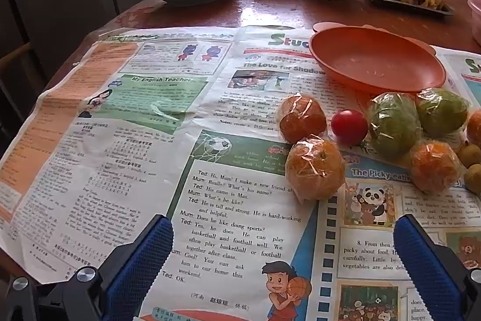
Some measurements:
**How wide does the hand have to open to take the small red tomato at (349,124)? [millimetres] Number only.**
29

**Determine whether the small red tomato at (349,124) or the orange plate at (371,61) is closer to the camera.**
small red tomato

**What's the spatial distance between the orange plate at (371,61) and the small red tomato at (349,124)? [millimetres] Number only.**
141

